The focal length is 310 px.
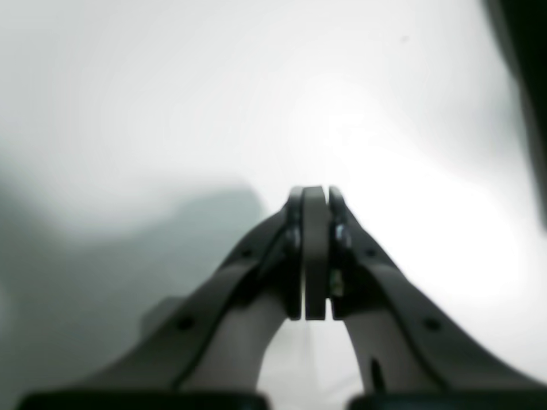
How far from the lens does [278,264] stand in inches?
3.45

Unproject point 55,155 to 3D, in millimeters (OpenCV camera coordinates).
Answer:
(-98, -22, 155)

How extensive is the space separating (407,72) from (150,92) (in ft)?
0.402

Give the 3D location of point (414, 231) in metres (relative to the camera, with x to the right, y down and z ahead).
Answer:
(0.069, 0.013, 0.145)

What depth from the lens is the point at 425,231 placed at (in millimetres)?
144

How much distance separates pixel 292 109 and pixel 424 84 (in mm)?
66

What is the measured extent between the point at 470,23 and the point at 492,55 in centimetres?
1.9

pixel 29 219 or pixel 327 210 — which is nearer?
pixel 327 210

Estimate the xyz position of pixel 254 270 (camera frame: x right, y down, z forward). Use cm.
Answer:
(-0.5, 1.7, 8.0)

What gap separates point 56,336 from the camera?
154mm

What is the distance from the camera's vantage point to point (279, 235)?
0.092m

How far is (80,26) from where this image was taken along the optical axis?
0.159 metres

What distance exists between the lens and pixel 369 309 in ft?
0.247

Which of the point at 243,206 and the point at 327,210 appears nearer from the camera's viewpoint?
the point at 327,210

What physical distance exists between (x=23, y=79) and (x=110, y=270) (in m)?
0.096

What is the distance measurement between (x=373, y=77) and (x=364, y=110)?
0.65 inches

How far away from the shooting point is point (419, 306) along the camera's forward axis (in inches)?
2.51

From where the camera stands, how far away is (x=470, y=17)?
14.4 centimetres

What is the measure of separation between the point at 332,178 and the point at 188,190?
68mm

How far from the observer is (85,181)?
15.4 cm

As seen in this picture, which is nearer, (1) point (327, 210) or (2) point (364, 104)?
(1) point (327, 210)
